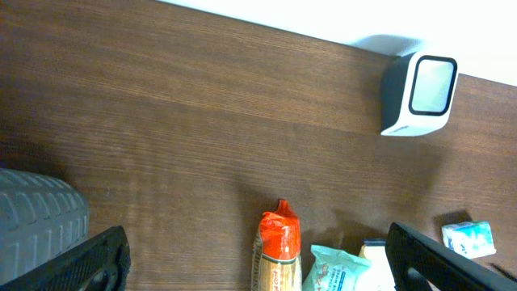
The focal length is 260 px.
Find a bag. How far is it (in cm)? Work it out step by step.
Pixel: (277, 246)
Endpoints: (254, 245), (300, 245)
Span in pixels = 300 - 254 = 46 px
Physical span ≈ 6.1 cm
Depth = focal length · physical span / span in pixels = 260 · 6.1 / 46 = 34.5 cm
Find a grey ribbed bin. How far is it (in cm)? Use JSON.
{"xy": [44, 207], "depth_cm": 23.1}
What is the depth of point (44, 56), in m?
0.35
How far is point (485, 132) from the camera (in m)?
0.50
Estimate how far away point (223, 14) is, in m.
0.41
